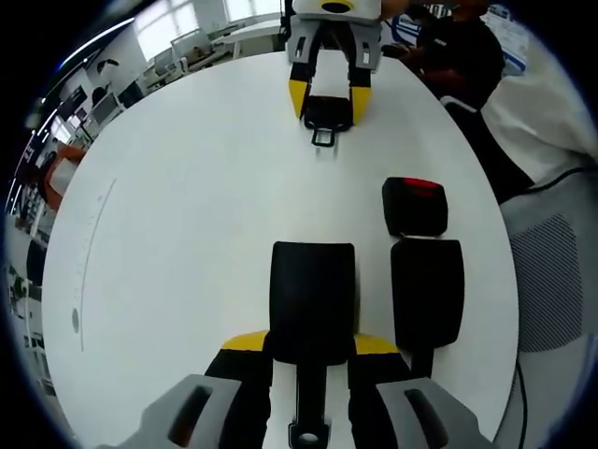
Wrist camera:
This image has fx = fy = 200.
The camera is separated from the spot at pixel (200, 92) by 27.3 cm.
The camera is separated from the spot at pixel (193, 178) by 18.0 cm.
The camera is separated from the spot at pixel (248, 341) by 8.7 cm.
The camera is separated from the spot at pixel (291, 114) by 21.1 cm.
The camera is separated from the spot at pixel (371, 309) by 13.0 cm.
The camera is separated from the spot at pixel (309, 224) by 15.6 cm.
